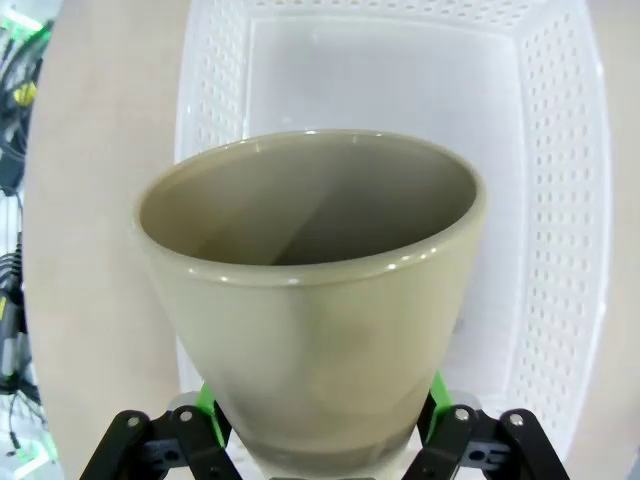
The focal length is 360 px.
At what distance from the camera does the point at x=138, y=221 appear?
7.3 cm.

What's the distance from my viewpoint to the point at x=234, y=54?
21.8 cm.

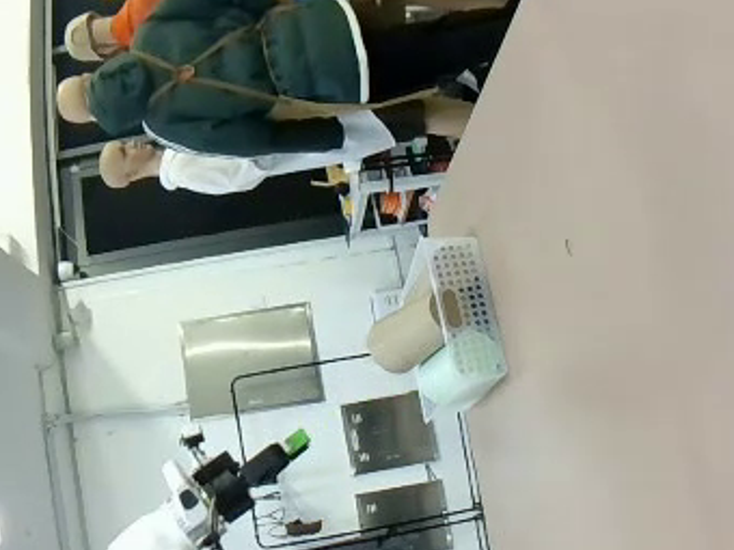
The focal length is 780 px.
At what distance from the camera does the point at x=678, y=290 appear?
51.7 cm.

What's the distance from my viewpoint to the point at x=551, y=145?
71.1 cm.

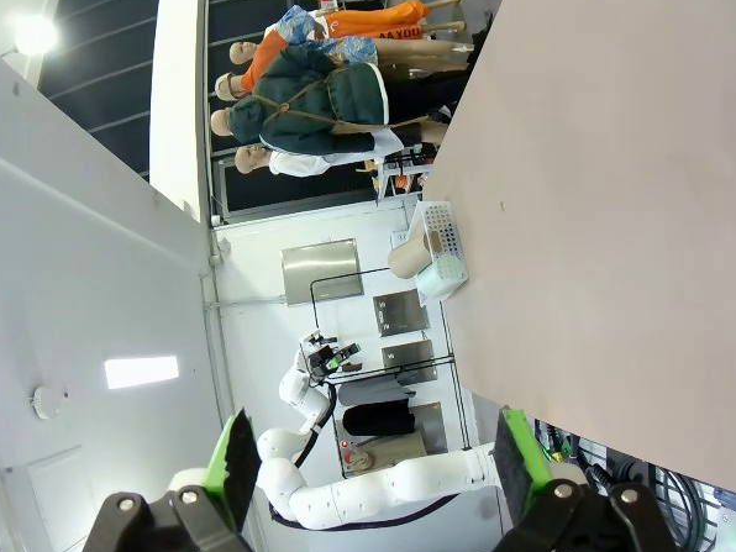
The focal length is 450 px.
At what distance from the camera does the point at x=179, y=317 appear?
323.8 cm.

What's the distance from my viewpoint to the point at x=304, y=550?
371.1 cm.

